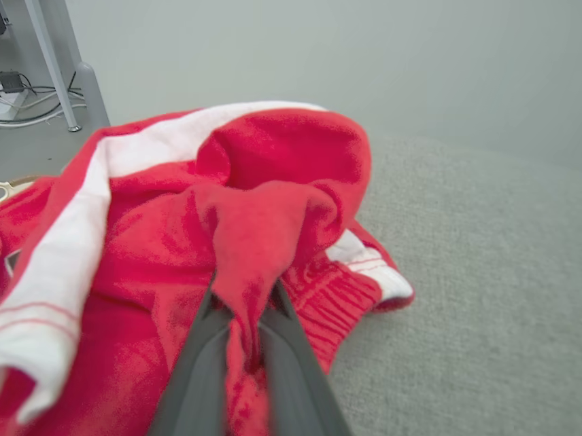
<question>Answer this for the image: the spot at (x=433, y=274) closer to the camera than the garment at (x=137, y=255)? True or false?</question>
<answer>False.</answer>
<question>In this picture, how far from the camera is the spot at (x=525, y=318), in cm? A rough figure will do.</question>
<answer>It's 14 cm away.</answer>
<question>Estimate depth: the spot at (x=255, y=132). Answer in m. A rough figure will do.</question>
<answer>It's roughly 0.13 m from the lens.</answer>
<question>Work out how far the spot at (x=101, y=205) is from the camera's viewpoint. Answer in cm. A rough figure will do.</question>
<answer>The depth is 12 cm.</answer>
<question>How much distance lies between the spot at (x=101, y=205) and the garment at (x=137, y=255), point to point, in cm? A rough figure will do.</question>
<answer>Estimated: 3 cm.</answer>
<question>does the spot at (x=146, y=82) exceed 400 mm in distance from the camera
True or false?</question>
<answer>True.</answer>
